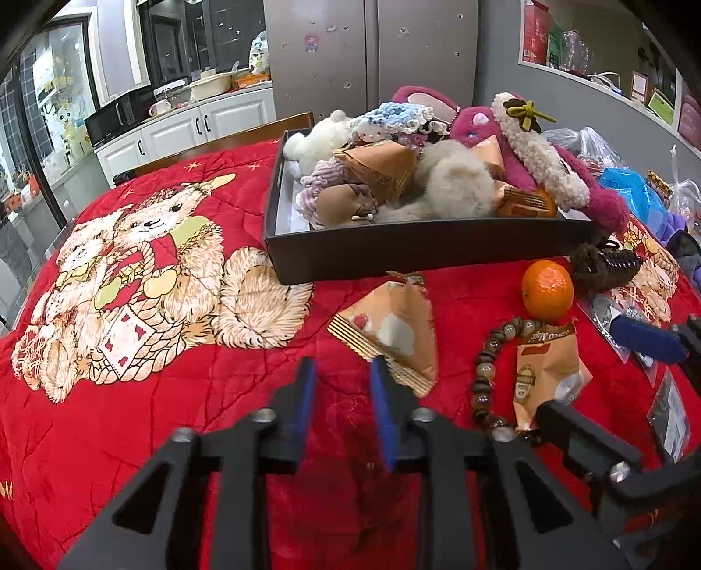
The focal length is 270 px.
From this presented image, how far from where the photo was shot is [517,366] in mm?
112

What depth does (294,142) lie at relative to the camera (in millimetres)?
214

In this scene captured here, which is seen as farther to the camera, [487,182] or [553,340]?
[487,182]

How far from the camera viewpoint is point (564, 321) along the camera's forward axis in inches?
5.26

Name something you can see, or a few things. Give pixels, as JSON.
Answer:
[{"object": "red quilt", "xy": [132, 439]}]

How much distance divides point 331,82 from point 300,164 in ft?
3.256

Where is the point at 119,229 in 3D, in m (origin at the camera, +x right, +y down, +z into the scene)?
(-0.268, -0.077, 0.233)

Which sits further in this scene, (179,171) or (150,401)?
(179,171)

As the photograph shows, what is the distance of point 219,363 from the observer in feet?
0.424

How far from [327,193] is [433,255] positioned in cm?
7.4

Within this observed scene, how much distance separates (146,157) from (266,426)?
192.0 centimetres

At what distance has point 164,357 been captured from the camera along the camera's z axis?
13.1 centimetres

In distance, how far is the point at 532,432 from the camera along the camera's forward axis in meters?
0.083

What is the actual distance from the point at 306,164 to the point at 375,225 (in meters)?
0.099

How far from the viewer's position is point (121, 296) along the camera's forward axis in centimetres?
16.3

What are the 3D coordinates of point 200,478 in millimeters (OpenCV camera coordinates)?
(-38, 49, 52)

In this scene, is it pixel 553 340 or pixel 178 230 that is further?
pixel 178 230

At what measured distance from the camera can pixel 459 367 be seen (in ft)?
0.408
